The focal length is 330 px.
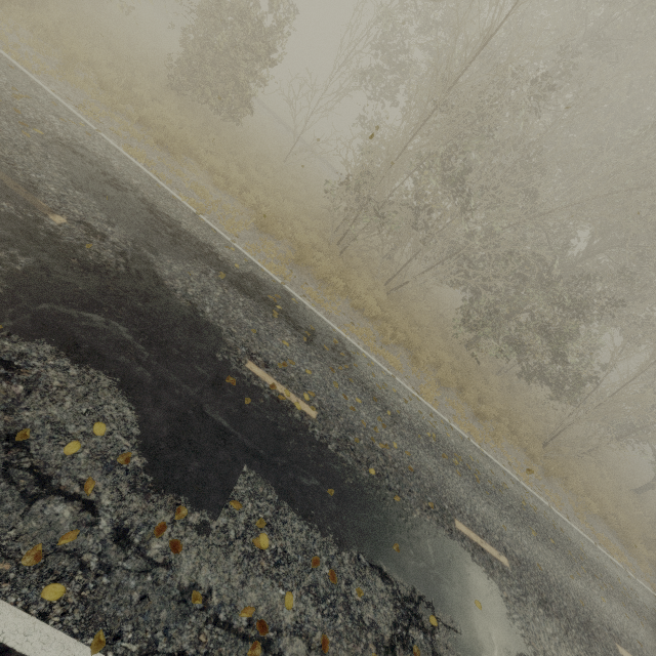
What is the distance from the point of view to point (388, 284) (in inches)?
659

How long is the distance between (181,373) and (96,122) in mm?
8048

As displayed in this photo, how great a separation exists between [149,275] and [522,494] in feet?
36.2

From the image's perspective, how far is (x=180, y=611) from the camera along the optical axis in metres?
2.91

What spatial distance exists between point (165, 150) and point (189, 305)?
23.9 feet

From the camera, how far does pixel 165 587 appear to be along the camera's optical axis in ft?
9.68

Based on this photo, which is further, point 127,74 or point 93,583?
point 127,74

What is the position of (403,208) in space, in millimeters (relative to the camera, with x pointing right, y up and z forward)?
(3133, 4966, 13641)

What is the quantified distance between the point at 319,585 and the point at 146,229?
639 cm

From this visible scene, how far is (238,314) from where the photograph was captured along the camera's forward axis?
630cm

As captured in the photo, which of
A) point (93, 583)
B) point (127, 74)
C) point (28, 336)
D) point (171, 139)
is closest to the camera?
point (93, 583)

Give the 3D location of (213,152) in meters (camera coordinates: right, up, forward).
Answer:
(-4.39, 6.75, 12.59)

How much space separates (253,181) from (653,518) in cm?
2840

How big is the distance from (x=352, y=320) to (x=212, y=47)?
1230cm

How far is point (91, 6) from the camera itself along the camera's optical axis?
14125 millimetres

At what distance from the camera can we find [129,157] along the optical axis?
793 cm

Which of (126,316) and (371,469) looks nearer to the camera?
(126,316)

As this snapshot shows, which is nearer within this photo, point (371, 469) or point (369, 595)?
point (369, 595)

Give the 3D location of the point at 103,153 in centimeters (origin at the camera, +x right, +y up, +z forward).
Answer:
(-492, 382, 717)

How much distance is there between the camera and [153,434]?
147 inches

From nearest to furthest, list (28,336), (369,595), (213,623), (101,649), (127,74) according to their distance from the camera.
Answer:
(101,649) → (213,623) → (28,336) → (369,595) → (127,74)

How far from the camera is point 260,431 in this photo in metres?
4.75

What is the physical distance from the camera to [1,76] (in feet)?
21.7
